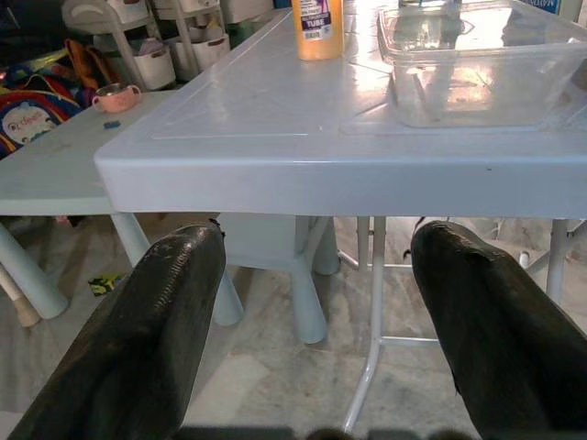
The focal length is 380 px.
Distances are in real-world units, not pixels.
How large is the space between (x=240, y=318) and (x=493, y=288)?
39.85 inches

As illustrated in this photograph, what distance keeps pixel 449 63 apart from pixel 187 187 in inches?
7.21

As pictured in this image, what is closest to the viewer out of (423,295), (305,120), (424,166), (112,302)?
(112,302)

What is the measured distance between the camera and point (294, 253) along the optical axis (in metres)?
0.822

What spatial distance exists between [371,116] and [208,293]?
22.0 cm

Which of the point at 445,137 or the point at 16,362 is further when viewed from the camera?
the point at 16,362

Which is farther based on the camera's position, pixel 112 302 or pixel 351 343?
pixel 351 343

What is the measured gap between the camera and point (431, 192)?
227mm

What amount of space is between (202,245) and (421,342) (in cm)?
83.3

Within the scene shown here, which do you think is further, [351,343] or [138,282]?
[351,343]

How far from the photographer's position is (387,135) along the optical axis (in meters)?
0.248

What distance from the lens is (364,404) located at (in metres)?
0.819

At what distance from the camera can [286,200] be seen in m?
0.251

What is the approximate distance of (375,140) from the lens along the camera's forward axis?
24.3 cm

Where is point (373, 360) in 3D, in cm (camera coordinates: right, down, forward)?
(16.1, 29.8, 78.3)

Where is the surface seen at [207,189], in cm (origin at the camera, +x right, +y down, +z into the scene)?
(-6.1, -2.0, 25.8)

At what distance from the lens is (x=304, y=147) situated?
248 millimetres

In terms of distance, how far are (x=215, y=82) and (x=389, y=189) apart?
10.22 inches

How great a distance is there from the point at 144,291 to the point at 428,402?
35.28 inches

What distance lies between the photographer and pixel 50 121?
129.9cm

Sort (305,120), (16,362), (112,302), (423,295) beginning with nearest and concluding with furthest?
(112,302)
(423,295)
(305,120)
(16,362)

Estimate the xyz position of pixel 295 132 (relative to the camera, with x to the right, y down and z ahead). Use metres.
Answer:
(-0.001, -0.061, 0.269)

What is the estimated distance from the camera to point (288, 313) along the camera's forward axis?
102.9 centimetres
